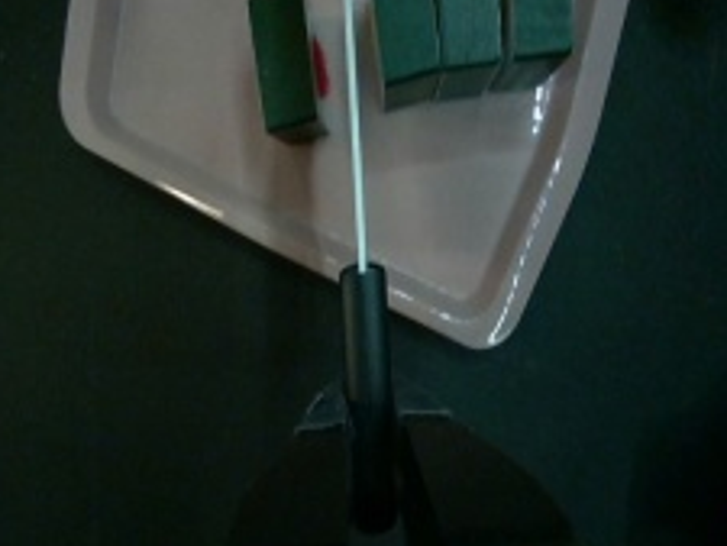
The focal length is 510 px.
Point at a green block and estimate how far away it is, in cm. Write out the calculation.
Location: (450, 1)
Edges: (441, 17), (499, 17)
Apparent size = 499 - 441 = 58 px
Real size: about 2.0 cm
Distance = focal length * real size / apparent size = 510 * 2.0 / 58 = 17.6 cm
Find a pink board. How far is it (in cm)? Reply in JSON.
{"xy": [159, 137], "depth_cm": 22.0}
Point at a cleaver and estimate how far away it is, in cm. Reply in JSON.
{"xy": [366, 337], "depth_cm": 12.0}
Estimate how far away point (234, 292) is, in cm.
22.4
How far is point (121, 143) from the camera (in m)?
0.21
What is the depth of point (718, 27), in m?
0.20
